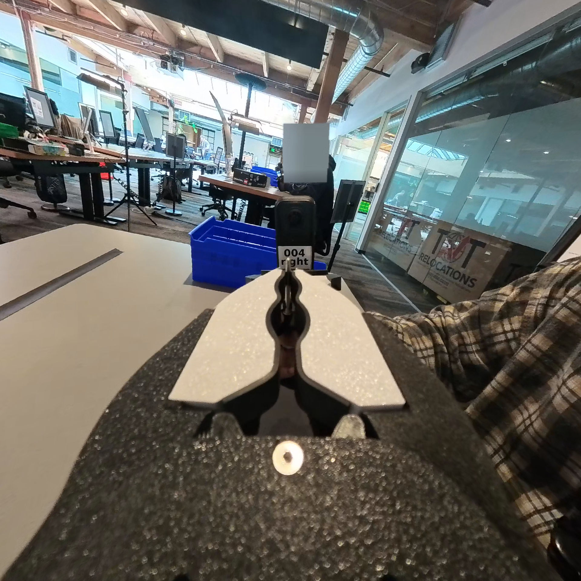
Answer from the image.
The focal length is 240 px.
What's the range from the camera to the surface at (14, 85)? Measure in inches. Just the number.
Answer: 185.9
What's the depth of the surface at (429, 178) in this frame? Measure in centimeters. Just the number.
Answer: 300.6
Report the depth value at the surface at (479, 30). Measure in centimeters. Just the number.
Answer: 245.2
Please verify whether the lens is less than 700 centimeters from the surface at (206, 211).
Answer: yes
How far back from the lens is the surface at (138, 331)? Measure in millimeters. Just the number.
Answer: 349
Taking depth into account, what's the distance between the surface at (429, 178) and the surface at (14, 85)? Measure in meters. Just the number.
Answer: 7.701
